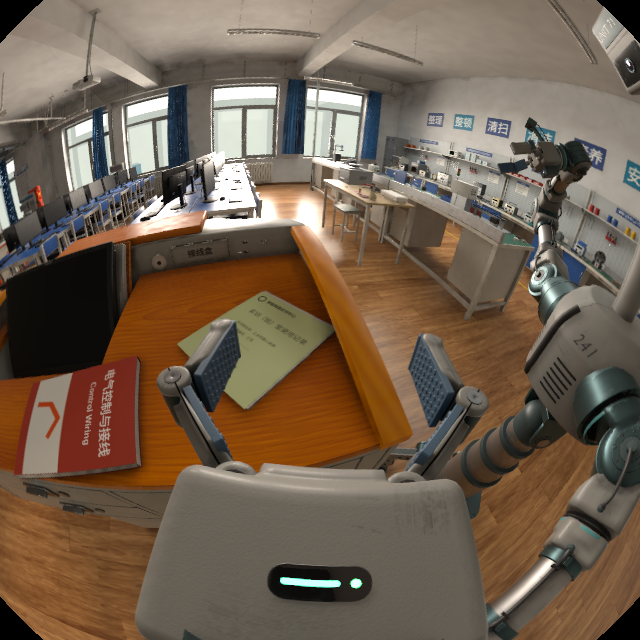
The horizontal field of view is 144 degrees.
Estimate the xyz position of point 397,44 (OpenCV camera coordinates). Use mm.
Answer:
(1505, -5350, 2672)

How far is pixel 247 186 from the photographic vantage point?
2714 mm

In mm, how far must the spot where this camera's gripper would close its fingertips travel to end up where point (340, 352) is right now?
271

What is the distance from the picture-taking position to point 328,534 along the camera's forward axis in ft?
0.124

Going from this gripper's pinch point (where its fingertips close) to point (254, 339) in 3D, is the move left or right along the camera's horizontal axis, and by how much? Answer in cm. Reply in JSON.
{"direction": "left", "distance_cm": 11.0}

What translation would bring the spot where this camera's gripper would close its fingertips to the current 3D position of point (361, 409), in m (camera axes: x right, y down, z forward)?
(0.052, 0.106, 0.187)

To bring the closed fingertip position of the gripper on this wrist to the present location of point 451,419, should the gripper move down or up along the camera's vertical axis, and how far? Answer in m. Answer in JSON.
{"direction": "down", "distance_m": 0.023}

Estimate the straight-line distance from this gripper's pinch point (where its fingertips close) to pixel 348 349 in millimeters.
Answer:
223

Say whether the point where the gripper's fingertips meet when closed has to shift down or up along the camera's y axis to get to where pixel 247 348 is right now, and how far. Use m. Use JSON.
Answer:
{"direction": "down", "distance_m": 0.031}

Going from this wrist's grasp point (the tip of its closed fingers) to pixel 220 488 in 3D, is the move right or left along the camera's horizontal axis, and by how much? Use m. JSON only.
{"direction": "left", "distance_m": 0.025}

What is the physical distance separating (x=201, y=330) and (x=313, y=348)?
0.197 metres

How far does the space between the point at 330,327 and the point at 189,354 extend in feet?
0.787

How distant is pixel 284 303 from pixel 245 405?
227 mm

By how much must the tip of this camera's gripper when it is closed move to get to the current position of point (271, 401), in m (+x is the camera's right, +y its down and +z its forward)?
(-0.068, 0.095, 0.188)

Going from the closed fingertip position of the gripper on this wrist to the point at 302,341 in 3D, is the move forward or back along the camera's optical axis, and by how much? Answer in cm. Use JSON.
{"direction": "forward", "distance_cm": 27.2}

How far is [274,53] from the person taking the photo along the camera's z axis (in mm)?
3600

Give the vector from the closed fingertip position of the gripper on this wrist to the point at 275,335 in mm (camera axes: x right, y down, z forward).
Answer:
(-77, 12, 278)

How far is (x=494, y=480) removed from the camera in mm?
499

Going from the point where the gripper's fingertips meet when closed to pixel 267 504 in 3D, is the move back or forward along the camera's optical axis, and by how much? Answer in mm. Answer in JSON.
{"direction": "back", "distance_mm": 93}

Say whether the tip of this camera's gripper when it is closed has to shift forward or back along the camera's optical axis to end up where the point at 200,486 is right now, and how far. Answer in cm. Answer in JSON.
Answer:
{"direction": "back", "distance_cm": 9.2}
